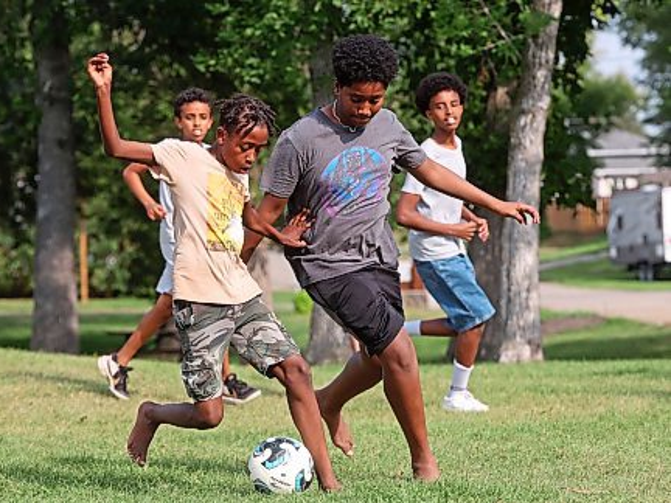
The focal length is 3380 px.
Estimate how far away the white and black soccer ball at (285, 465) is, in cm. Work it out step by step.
Opposite edges: (247, 465), (314, 465)
Physical size: about 29.1 cm
Apparent size = 314 - 247 = 67 px
Distance from the camera = focal length * physical size / apparent size = 3380 * 29.1 / 67 = 1468.0 cm
